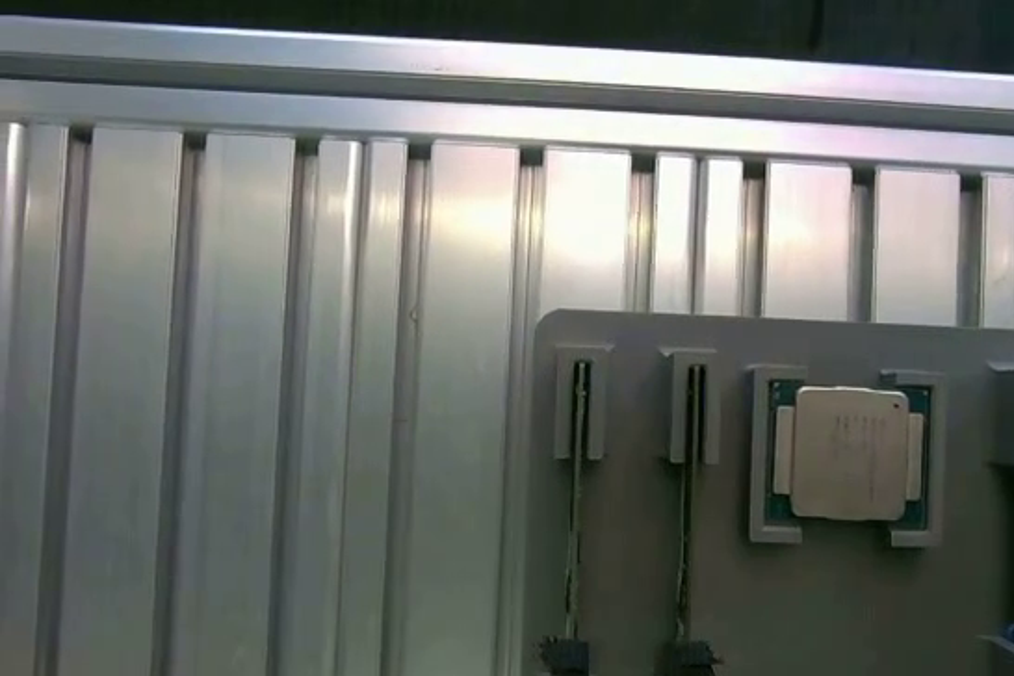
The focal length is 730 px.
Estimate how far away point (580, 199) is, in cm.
26.0
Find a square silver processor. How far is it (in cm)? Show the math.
Location: (851, 429)
Endpoints: (847, 518), (853, 389)
Apparent size = √((853 - 847)² + (518 - 389)²) = 129 px
True size ≈ 4.2 cm
Depth = focal length · true size / apparent size = 730 · 4.2 / 129 = 23.8 cm
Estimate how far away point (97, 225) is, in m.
0.254
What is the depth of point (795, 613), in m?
0.248
